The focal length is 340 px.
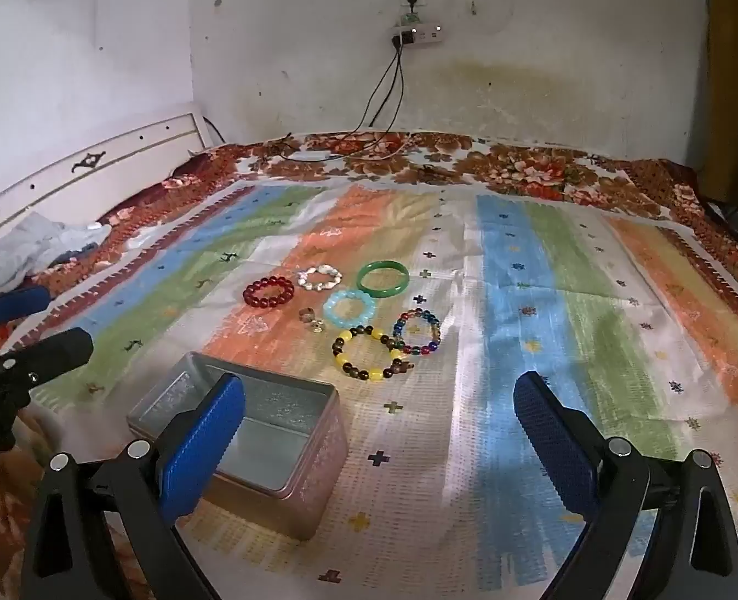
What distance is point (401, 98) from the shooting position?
40.21 inches

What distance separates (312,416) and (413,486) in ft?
0.303

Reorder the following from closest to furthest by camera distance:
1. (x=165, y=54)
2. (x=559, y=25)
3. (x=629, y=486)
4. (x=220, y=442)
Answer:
(x=629, y=486), (x=220, y=442), (x=559, y=25), (x=165, y=54)

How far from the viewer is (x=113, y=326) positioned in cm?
39.0

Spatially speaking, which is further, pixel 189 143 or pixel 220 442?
pixel 189 143

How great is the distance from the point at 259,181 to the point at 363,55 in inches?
23.01

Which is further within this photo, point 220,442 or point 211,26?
point 211,26

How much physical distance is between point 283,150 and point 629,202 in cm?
117.8

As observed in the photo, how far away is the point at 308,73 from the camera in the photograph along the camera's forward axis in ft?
3.402

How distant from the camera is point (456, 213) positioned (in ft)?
2.171

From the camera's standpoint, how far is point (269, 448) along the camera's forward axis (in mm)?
254

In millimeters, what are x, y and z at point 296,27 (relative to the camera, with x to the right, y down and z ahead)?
(-289, -1008, 933)

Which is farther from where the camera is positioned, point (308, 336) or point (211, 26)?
point (211, 26)

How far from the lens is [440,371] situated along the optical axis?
0.324 metres

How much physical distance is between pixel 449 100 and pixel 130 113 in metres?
1.180

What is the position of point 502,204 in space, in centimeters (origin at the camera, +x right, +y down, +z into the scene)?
(30.7, -21.9, 71.5)

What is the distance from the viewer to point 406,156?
99.6cm

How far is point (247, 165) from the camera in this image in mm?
1063

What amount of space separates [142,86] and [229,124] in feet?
1.463

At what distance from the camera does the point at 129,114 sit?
2.857 feet

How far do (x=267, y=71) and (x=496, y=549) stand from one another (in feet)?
4.826

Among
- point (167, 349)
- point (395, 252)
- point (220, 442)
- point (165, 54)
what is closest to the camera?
point (220, 442)

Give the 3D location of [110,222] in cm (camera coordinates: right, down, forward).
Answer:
(-73.5, -20.7, 72.9)
